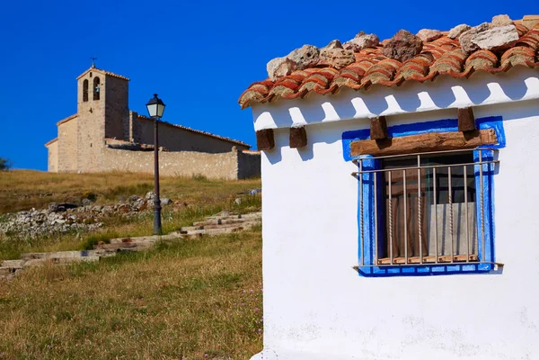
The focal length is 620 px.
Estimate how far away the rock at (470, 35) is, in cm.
540.4
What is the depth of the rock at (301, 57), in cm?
637.1
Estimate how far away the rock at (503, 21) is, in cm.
579.7
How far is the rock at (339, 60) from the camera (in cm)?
615.2
